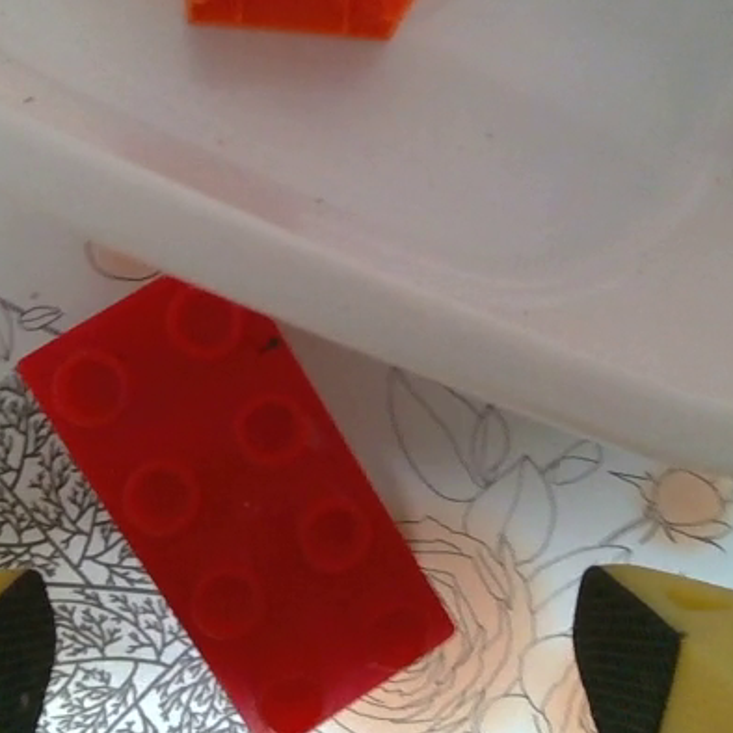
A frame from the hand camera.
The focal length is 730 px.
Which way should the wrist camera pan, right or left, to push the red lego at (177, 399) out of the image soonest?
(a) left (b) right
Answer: (b)
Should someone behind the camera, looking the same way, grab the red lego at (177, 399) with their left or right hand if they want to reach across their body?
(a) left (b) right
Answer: (b)
